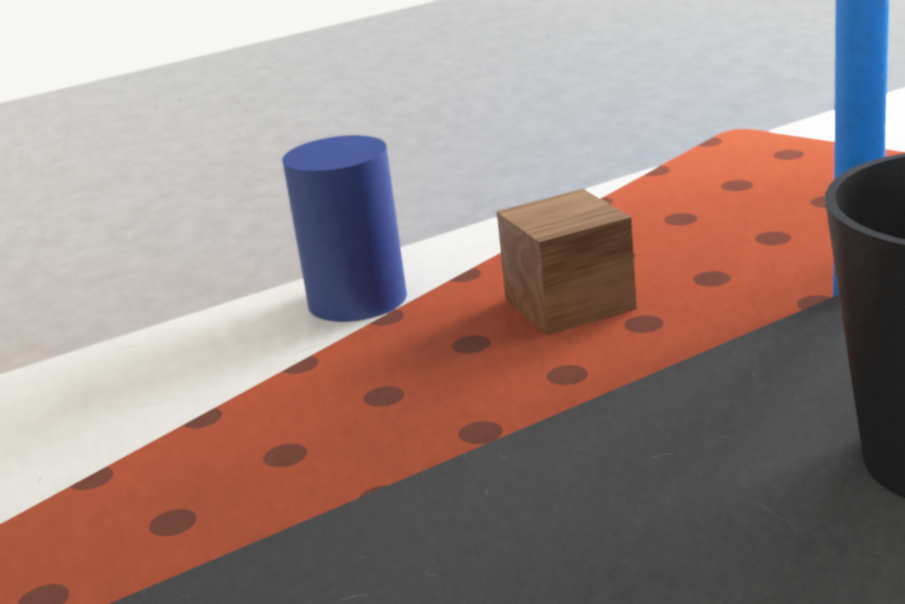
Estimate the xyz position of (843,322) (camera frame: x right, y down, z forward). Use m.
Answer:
(0.119, 0.006, 0.405)

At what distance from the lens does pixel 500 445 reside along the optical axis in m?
0.46

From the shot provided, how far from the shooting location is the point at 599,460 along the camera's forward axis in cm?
44.6

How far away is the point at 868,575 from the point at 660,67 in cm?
390.3

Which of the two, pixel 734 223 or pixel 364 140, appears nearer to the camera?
pixel 364 140

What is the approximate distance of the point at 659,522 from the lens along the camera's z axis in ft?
1.35

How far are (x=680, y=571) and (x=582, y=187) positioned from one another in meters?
2.93

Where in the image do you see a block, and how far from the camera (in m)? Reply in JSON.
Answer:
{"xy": [567, 260], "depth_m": 0.543}

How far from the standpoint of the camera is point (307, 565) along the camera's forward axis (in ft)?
1.35

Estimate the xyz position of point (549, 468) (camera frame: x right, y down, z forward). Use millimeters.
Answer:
(33, 56, 445)

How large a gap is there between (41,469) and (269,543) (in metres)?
0.12

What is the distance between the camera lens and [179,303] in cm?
291.4

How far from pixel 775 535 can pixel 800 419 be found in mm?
68

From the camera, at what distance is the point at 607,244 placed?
0.55 m

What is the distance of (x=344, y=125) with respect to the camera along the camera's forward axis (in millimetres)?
3977

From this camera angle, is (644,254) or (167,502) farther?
(644,254)

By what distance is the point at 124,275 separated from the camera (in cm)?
309.6

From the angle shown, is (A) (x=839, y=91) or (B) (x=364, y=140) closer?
(A) (x=839, y=91)
